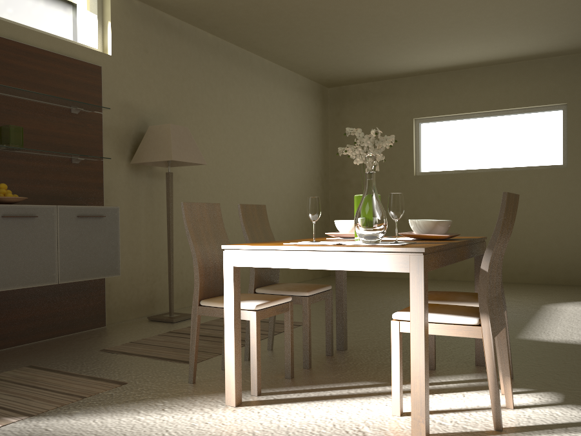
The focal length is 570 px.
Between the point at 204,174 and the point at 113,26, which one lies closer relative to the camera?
the point at 113,26

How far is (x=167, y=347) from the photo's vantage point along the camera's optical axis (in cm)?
407

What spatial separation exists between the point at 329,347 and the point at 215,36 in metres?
4.11

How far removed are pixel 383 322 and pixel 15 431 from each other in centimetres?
323

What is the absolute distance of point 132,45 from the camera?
17.4 ft

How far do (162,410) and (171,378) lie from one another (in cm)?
56

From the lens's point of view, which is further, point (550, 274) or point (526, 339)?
point (550, 274)

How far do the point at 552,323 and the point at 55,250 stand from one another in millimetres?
4054

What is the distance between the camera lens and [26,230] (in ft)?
12.7

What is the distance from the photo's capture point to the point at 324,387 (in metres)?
3.08

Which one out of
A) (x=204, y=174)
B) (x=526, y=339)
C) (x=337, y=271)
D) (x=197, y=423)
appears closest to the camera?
(x=197, y=423)

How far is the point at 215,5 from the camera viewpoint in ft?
18.2

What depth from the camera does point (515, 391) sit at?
300 centimetres

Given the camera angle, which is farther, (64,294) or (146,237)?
(146,237)

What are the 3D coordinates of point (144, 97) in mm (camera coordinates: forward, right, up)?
(5442, -1397, 1147)

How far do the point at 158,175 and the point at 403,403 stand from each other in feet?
11.8

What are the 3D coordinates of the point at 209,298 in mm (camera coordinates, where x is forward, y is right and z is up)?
(3243, -459, -458)

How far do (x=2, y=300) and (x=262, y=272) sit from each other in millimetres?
1930

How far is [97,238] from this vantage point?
4.41 m

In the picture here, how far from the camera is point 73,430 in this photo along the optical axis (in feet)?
8.11

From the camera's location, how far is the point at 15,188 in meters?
4.17

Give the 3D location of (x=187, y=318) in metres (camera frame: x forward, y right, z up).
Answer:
(5.25, -0.95, -0.93)

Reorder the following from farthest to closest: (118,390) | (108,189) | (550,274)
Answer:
(550,274) > (108,189) > (118,390)
